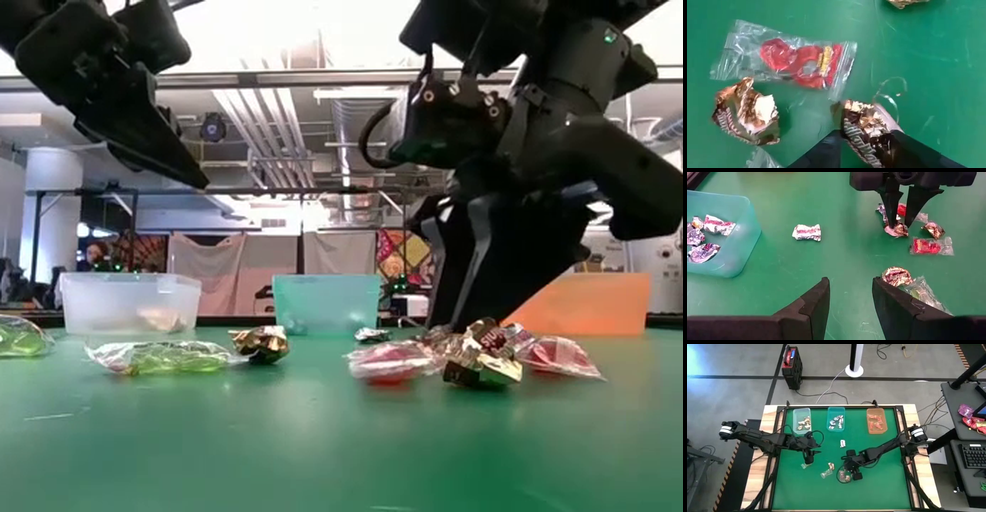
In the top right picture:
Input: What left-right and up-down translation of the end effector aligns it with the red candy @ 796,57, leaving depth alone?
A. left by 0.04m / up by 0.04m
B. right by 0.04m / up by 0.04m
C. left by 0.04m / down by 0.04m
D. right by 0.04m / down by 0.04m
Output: A
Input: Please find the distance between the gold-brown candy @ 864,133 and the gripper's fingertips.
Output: 0.01m
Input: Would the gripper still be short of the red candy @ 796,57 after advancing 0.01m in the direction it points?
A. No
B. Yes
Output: B
